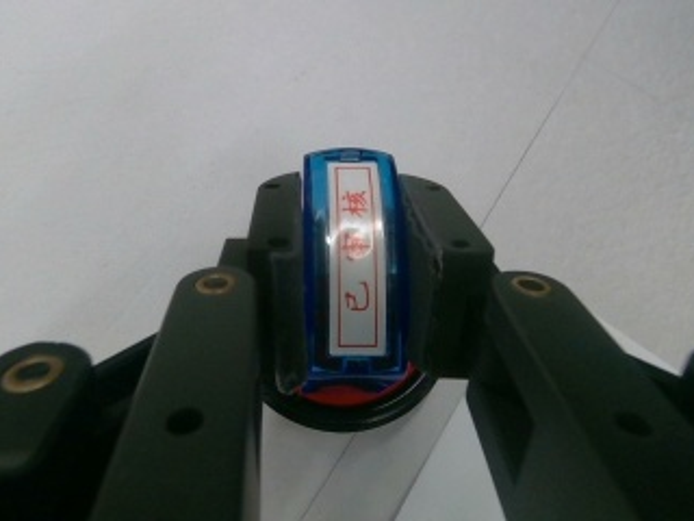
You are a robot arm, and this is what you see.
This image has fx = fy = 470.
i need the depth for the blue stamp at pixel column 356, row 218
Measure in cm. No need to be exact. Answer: 9cm
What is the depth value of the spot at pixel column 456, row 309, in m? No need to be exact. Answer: 0.09m
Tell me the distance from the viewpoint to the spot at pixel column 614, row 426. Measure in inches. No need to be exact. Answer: 2in
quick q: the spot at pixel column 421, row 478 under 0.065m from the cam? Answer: Nope
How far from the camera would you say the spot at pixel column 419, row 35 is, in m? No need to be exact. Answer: 0.19m
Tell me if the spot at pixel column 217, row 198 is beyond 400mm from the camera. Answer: Nope
